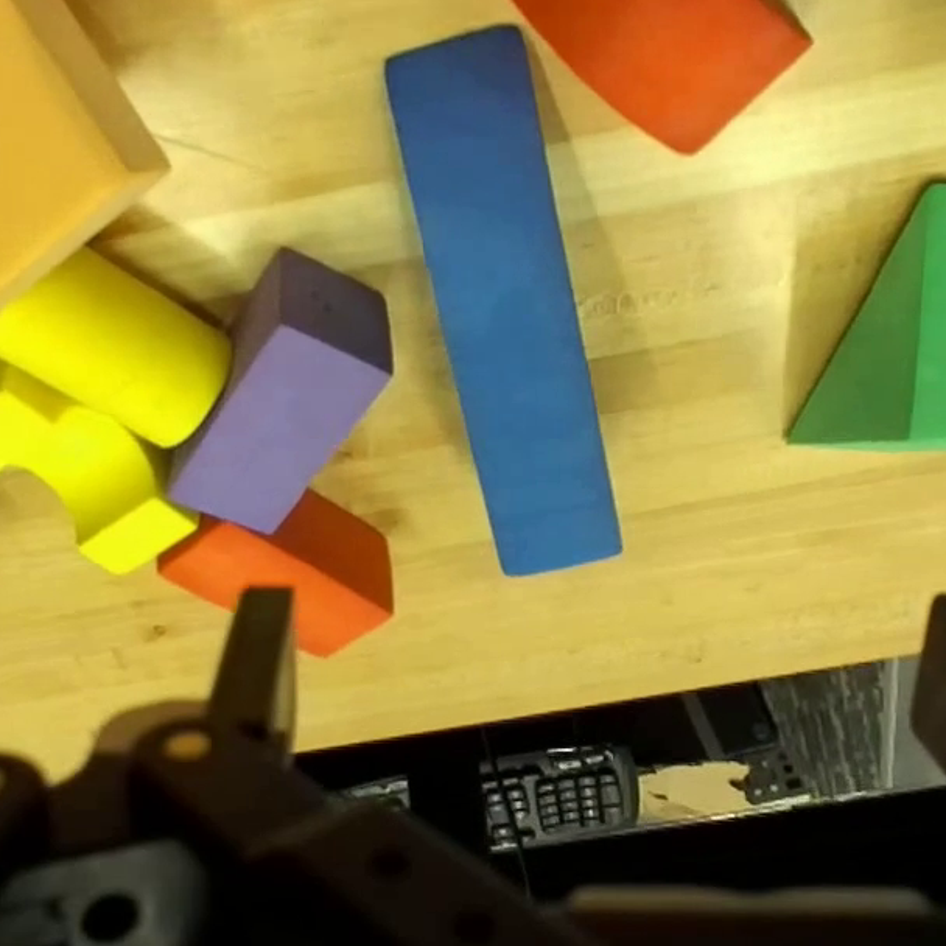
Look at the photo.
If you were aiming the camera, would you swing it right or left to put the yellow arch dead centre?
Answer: Left.
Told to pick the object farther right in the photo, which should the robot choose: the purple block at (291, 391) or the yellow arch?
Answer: The purple block.
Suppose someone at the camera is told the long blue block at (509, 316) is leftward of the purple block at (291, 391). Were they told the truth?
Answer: No.
